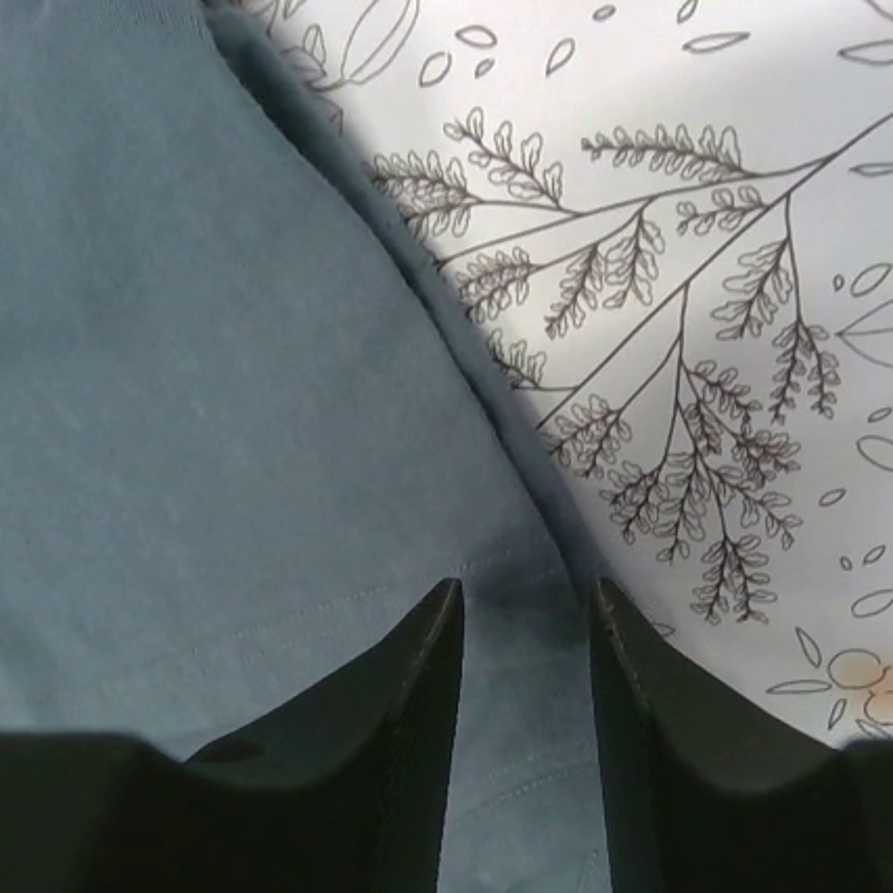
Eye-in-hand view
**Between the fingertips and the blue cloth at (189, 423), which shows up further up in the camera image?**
In the camera image, the blue cloth at (189, 423) appears further up.

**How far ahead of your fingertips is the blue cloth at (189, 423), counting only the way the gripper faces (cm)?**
About 4.0 cm, forward only.

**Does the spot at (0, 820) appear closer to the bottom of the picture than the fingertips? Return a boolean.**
True.

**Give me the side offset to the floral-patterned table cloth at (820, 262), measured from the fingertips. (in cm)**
I'd say 4.6 cm right.

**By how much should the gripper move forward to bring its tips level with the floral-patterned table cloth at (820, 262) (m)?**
About 0.028 m.

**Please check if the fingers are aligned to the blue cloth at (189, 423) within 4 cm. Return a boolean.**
false

